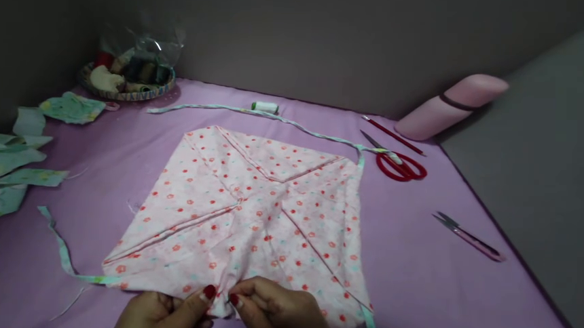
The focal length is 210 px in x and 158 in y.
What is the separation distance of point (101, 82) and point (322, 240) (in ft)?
1.568

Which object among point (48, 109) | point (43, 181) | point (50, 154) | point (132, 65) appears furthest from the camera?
point (132, 65)

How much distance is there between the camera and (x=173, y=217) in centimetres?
21.8

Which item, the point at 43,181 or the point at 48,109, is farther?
the point at 48,109

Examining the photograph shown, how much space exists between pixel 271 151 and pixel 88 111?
0.326 m

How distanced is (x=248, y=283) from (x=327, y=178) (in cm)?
24.0

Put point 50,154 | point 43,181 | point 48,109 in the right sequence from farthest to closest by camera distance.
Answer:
point 48,109
point 50,154
point 43,181

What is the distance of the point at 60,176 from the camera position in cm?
19.9

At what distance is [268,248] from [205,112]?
0.338 meters

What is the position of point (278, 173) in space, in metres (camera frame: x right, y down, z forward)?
(-0.021, 0.019, 0.335)

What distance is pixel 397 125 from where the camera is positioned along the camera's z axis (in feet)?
1.967

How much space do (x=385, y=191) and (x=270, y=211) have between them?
23.5 centimetres

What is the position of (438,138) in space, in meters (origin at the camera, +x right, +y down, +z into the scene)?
(0.311, -0.076, 0.599)

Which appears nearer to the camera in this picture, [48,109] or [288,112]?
[48,109]

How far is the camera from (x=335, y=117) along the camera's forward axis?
21.30 inches

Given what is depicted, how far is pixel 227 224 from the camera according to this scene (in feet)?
0.839

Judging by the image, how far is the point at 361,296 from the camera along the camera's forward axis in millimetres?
265

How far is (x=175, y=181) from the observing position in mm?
260

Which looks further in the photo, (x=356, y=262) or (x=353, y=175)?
(x=353, y=175)

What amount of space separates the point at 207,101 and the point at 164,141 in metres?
0.176

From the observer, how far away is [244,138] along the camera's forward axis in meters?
0.369

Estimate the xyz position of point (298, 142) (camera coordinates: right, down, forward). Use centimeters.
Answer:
(1.0, -5.4, 43.1)

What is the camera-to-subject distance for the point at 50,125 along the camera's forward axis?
0.239m
